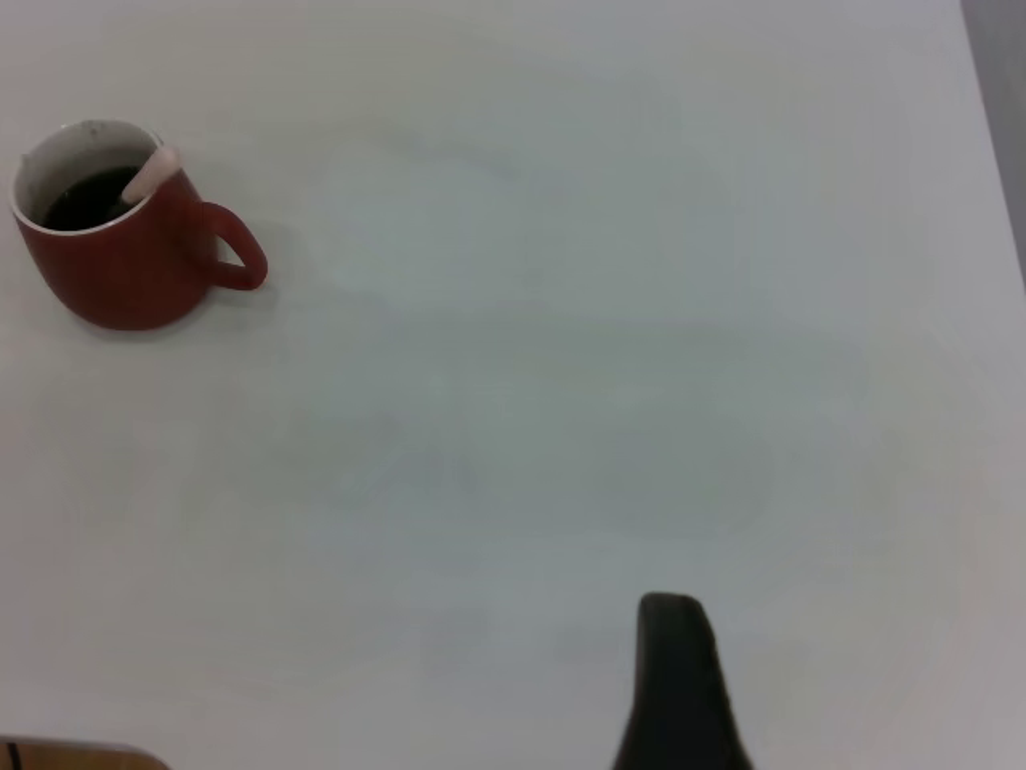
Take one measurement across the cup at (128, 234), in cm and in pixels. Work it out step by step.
True span ≈ 10.1 cm
Edges: (61, 299), (188, 177)
Span in pixels = sqrt((188 - 61)^2 + (299 - 177)^2) = 176 px
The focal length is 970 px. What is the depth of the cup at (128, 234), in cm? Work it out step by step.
Depth = focal length * true span / span in pixels = 970 * 10.1 / 176 = 55.7 cm
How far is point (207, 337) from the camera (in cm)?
57.0
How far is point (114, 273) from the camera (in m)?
0.53
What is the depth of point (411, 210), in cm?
61.7
